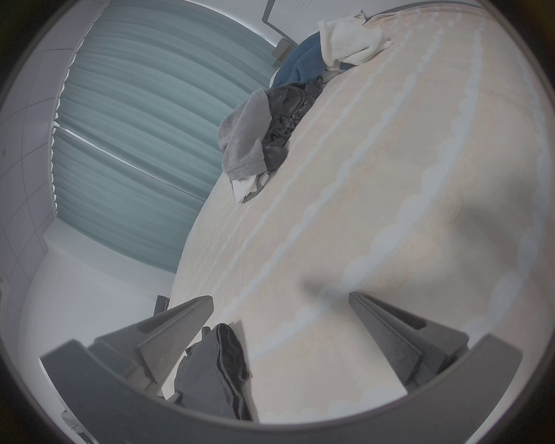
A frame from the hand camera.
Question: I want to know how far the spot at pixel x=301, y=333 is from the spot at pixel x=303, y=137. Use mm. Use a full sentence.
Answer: A string stretched from the spot at pixel x=301, y=333 to the spot at pixel x=303, y=137 would measure 279 millimeters.

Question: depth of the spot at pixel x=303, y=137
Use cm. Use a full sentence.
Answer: Looking through the camera, the spot at pixel x=303, y=137 is about 24.3 centimeters away.

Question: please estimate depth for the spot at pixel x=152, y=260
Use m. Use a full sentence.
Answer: The camera is separated from the spot at pixel x=152, y=260 by 1.975 meters.

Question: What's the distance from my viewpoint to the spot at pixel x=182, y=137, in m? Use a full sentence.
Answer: Measured from the camera, the spot at pixel x=182, y=137 is 1.167 meters away.

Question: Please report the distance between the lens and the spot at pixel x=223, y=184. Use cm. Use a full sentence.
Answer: The distance between the lens and the spot at pixel x=223, y=184 is 78.9 centimeters.

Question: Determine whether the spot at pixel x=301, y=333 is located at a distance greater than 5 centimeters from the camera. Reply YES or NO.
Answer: YES

